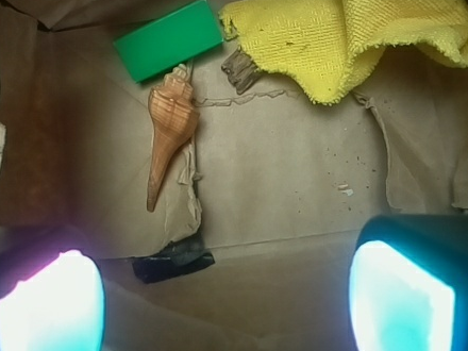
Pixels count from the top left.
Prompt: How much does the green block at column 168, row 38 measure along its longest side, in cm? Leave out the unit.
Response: 6.2

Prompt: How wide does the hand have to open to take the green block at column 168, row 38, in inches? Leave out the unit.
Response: 1.1

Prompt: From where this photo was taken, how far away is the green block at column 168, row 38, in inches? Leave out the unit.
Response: 8.2

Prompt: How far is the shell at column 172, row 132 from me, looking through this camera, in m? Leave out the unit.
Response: 0.195

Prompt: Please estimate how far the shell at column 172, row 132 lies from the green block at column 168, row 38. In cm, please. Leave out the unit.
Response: 5.7

